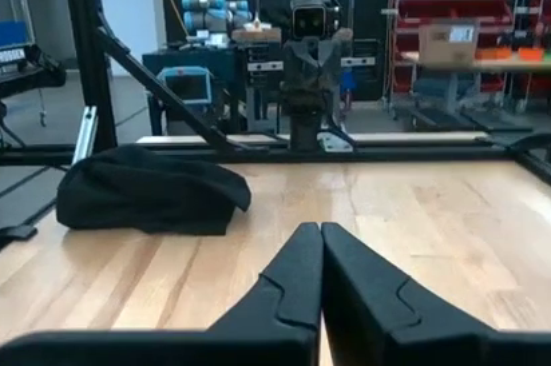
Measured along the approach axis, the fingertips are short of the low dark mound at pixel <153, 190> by 38.0 centimeters.
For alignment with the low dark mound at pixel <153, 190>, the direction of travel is left.
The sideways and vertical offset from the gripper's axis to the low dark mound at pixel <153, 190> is 16.3 centimeters left and 15.3 centimeters down.
